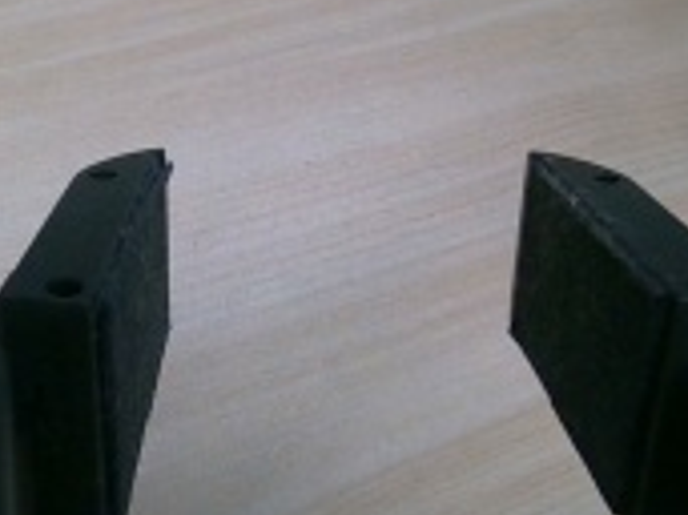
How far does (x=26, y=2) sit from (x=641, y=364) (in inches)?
5.27

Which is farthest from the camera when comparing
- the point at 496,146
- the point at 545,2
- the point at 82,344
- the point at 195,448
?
the point at 545,2

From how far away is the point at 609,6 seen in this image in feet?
0.713

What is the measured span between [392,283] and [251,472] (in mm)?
44

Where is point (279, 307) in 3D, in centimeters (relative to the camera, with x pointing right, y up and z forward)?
(-1.1, -0.9, 14.9)

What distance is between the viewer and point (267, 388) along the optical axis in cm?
14.2

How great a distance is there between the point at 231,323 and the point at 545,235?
6.0 cm

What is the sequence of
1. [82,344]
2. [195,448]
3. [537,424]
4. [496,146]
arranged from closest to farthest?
[82,344]
[195,448]
[537,424]
[496,146]

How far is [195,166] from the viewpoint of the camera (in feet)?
0.516

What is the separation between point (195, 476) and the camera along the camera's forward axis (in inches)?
5.16

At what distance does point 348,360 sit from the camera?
0.487 feet

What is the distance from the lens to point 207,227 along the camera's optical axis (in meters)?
0.152

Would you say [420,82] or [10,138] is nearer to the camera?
[10,138]

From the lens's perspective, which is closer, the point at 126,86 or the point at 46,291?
the point at 46,291

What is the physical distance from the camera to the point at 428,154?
17.6 cm

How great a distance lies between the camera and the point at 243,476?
13.3cm

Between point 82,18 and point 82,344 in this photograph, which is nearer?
point 82,344

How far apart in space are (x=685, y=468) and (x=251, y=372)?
7.4cm

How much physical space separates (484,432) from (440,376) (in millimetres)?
12

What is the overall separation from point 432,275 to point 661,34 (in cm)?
10.2

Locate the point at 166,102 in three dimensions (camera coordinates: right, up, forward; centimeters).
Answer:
(-3.4, 2.9, 16.2)

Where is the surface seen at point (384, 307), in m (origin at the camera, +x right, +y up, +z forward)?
(0.007, -0.009, 0.156)

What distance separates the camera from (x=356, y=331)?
0.151 metres
